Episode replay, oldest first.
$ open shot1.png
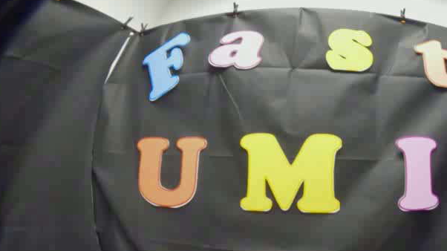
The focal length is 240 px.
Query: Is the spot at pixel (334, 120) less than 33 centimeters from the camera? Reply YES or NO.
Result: NO
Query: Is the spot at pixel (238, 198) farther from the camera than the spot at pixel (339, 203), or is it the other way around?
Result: the spot at pixel (238, 198)
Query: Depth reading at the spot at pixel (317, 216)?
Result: ~69.1 centimeters
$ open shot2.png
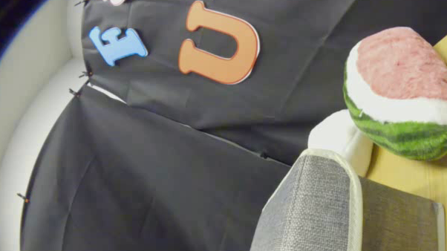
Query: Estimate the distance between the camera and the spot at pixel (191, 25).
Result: ~75.8 centimeters
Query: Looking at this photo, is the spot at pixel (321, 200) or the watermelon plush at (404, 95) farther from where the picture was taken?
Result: the watermelon plush at (404, 95)
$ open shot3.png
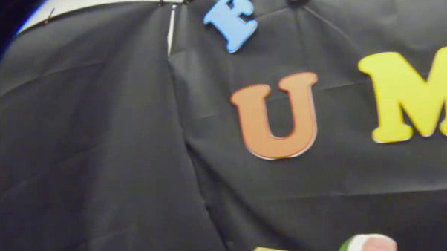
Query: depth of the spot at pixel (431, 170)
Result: ~46.3 centimeters
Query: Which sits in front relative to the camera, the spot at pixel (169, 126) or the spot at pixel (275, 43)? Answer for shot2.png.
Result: the spot at pixel (275, 43)
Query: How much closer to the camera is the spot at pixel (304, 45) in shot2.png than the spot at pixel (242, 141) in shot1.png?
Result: 27.5 centimeters
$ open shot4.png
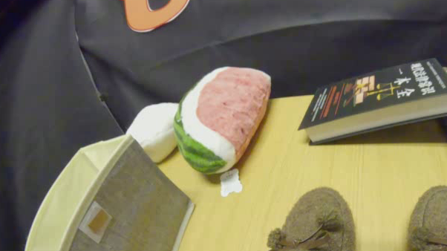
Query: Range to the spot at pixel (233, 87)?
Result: ~45.2 centimeters
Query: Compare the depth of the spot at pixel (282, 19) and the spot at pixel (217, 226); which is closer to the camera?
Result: the spot at pixel (217, 226)
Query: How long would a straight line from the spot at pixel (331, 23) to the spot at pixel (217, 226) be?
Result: ~57.8 centimeters
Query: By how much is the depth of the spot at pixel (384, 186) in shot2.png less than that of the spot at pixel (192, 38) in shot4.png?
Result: 55.6 centimeters
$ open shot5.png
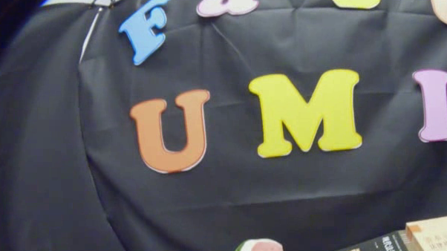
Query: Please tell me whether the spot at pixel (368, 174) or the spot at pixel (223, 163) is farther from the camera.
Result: the spot at pixel (223, 163)
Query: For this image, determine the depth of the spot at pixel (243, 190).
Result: ~79.9 centimeters
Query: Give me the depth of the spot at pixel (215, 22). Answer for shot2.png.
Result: ~70.5 centimeters
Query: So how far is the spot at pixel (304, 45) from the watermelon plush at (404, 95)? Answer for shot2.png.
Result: ~46.4 centimeters
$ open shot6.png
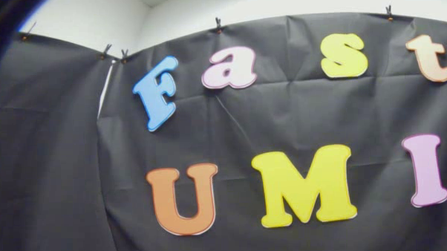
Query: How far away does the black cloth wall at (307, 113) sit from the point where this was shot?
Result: ~84.0 centimeters
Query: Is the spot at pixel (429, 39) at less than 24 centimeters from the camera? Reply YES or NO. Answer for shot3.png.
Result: NO
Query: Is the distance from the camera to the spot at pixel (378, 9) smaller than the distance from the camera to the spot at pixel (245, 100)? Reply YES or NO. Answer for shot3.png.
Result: YES
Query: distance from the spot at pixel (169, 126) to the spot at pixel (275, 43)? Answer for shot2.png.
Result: ~67.9 centimeters
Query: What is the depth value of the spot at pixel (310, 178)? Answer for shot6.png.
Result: ~76.8 centimeters
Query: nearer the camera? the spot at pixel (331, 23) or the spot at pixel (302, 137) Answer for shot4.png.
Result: the spot at pixel (302, 137)
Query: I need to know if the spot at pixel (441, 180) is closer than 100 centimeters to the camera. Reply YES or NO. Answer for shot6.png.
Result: YES
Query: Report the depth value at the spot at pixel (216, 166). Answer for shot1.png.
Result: ~89.1 centimeters
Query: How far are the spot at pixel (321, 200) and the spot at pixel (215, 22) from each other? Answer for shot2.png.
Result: ~71.9 centimeters
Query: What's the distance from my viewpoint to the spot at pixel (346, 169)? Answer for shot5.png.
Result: ~69.3 centimeters
